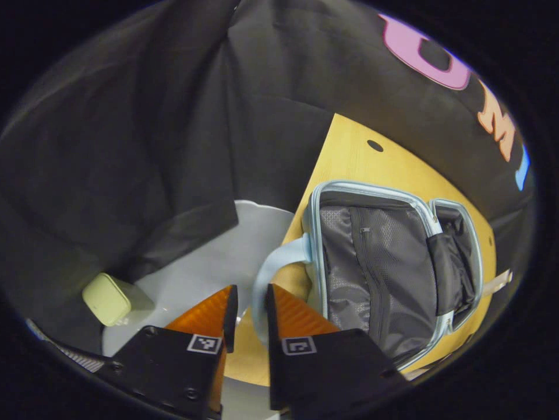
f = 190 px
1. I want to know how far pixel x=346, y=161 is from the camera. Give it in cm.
roughly 39.2cm
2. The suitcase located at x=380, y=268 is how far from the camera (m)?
roughly 0.205m
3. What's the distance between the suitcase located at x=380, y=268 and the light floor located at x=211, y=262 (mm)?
roughly 765mm
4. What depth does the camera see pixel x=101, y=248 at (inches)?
roughly 13.1in
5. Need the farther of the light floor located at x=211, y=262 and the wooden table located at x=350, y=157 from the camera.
the light floor
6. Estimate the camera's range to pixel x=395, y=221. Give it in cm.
roughly 24.6cm
